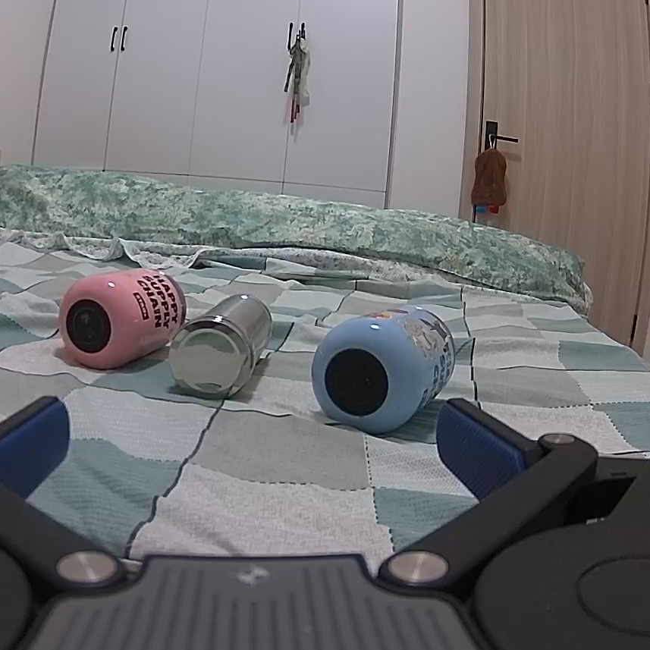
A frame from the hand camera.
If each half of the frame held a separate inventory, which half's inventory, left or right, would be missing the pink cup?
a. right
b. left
a.
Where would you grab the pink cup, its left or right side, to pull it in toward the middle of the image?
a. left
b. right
b.
